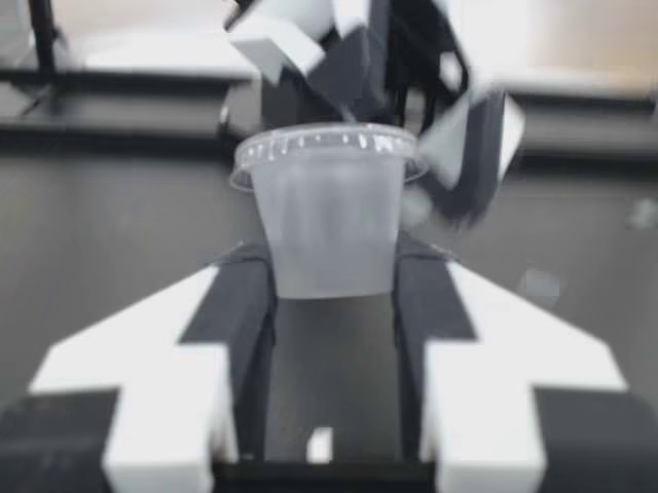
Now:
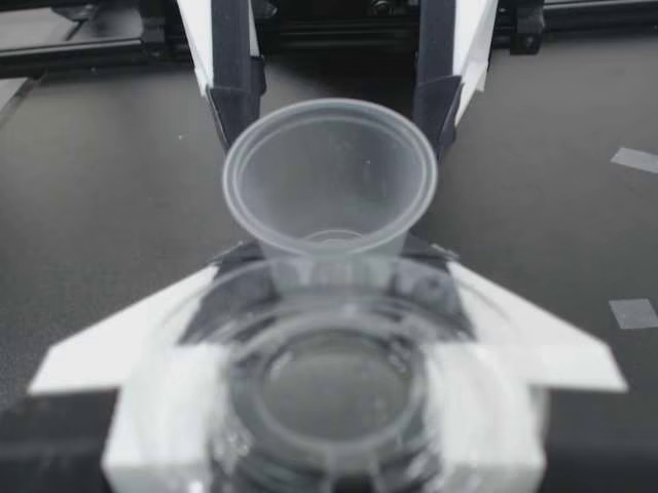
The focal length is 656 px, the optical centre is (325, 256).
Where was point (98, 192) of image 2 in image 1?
[36, 265]
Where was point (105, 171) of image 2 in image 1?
[46, 245]
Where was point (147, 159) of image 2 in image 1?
[89, 240]
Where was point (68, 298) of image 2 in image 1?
out of view
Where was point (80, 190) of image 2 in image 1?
[19, 261]
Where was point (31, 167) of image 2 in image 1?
out of view
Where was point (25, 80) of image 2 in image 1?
out of view
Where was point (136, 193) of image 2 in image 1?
[75, 270]
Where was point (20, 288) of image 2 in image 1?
out of view
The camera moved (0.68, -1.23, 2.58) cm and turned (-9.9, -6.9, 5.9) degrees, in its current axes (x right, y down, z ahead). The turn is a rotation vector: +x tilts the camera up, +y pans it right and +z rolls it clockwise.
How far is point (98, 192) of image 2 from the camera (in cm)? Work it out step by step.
In image 1: (36, 265)
Lens distortion: small
With the camera's turn undone = (36, 265) rotated by (9.9, 6.9, -5.9) degrees = (121, 178)
Parallax in x = 121 - 98 = 23 px
Pixels from centre = 121 - 325 = -204 px
Depth = (focal length * move right - pixels from centre * move ahead) / parallax = (656 * 0.68 - (-204) * 2.58) / 23 = (446.08 - (-526.32)) / 23 = 972.4 / 23 = 42.3 cm
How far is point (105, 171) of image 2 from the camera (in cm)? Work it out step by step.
In image 1: (46, 245)
Lens distortion: small
With the camera's turn undone = (46, 245) rotated by (9.9, 6.9, -5.9) degrees = (127, 157)
Parallax in x = 127 - 105 = 22 px
Pixels from centre = 127 - 325 = -198 px
Depth = (focal length * move right - pixels from centre * move ahead) / parallax = (656 * 0.68 - (-198) * 2.58) / 22 = (446.08 - (-510.84)) / 22 = 956.92 / 22 = 43.5 cm
